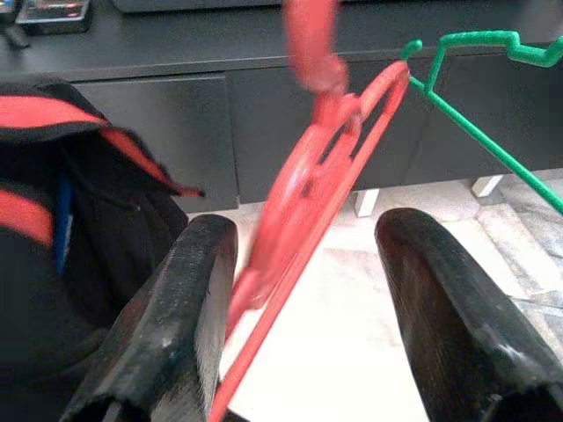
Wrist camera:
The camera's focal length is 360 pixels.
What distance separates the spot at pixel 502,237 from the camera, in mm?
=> 957 mm or so.
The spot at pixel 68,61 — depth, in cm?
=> 50.5 cm from the camera.
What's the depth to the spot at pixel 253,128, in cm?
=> Approximately 60.9 cm.
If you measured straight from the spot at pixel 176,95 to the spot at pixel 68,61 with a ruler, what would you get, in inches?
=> They're about 6.1 in apart.
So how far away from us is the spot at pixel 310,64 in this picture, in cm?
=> Close to 8.2 cm.
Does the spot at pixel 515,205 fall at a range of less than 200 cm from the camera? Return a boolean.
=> true
